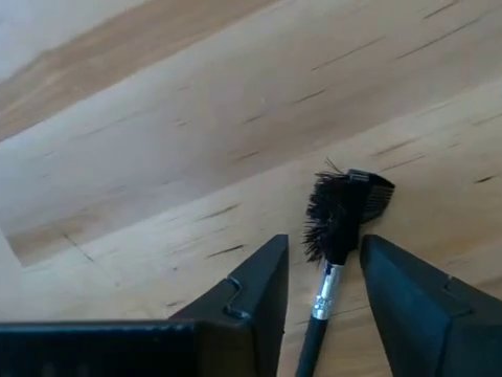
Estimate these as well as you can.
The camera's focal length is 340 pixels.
### Which thirds line could the brush located at (350, 197) reach without crossing the centre of the frame: left or right?
Right

### Which half of the photo would a careless crop have to discard to lose the brush located at (350, 197), left or right?
Right

